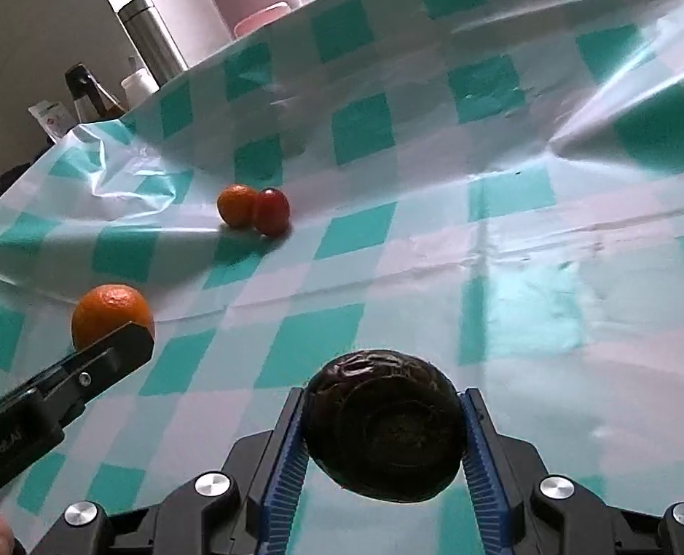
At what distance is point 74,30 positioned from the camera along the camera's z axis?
684 mm

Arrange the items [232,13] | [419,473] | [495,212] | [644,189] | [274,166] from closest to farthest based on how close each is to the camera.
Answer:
[419,473] < [644,189] < [495,212] < [274,166] < [232,13]

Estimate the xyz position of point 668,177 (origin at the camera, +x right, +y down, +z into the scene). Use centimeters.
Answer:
(18.7, -6.0, 20.5)

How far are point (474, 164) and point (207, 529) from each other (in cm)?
30.3

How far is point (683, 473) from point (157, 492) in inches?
9.36

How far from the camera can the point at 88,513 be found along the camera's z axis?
0.066 m

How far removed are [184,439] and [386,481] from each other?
0.549ft

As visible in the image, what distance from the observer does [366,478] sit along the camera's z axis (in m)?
0.103

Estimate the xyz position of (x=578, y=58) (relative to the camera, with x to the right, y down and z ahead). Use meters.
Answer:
(0.182, -0.177, 0.288)

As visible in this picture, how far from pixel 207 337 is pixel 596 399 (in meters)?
0.247

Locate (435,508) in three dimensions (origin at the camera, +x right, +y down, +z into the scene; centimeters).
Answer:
(3.2, 8.1, 13.9)

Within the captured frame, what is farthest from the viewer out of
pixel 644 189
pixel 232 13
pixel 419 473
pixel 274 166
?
pixel 232 13

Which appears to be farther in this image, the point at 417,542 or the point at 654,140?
the point at 654,140

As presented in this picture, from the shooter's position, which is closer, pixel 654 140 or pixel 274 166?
pixel 654 140

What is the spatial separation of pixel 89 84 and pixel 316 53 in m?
0.462

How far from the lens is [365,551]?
13.7cm

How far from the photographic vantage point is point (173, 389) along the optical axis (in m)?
0.273

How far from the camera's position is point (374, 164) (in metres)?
0.364

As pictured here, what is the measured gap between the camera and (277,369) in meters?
0.241

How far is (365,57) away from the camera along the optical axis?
0.377 m

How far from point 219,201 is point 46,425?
304mm

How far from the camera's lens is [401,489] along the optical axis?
10.2cm

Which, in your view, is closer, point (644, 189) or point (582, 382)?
point (582, 382)
